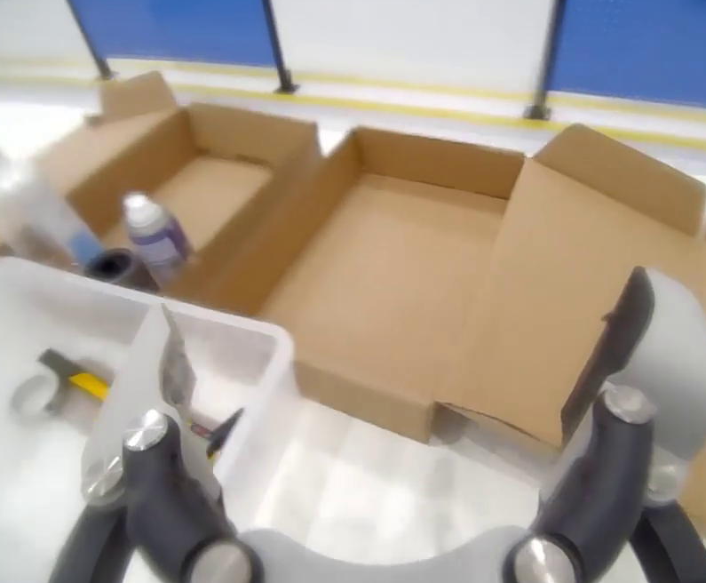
Quick one: depth of the point at (212,77) in feet?
Approx. 9.4 feet.
Along the viewing direction, how far away is the point at (354,531) in feet?
Approx. 1.0 feet.
Out of the point at (641,121) and the point at (352,43), which one is the farther away?
The point at (352,43).
what depth is the point at (311,344) at
Use feet.
Approx. 1.3 feet.
the depth at the point at (478,485) in feet?
Approx. 1.0 feet.
please estimate depth for the point at (395,22)
Use feet.
Approx. 7.2 feet.
